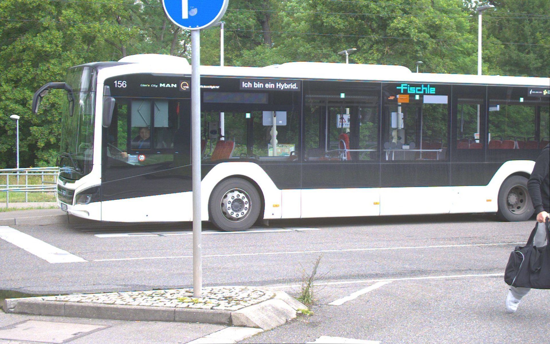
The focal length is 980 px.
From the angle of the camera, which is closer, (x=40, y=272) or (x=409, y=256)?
(x=40, y=272)

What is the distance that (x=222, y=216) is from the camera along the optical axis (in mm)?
17025

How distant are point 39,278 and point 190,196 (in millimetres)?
5772

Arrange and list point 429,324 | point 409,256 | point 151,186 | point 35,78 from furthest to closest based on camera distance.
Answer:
point 35,78 > point 151,186 > point 409,256 > point 429,324

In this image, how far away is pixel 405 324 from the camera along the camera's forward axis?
27.7 ft

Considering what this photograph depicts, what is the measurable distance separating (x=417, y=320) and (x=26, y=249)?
7228 mm

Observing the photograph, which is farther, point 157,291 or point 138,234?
point 138,234

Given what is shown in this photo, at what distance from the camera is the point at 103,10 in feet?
193

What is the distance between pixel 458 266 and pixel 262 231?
18.6 feet

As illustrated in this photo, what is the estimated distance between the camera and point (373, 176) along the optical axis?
1805 cm

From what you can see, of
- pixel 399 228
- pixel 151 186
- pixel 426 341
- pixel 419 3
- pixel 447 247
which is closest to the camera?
pixel 426 341

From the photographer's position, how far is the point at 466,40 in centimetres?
4626

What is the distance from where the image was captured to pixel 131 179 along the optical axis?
53.2 ft

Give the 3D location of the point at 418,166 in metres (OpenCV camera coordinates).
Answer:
(2.72, -0.03, 18.39)

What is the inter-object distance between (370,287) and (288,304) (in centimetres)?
194

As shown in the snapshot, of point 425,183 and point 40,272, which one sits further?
point 425,183

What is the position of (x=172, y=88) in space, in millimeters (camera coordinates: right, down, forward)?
(-1699, -1332, 16492)

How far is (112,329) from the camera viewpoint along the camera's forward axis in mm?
8189

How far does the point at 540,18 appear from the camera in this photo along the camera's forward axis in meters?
68.1

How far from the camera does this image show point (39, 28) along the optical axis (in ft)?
206

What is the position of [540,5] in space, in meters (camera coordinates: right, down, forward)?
(18.49, -11.18, 67.78)

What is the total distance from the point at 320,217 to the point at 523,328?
9.35 m

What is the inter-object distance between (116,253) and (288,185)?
14.9ft
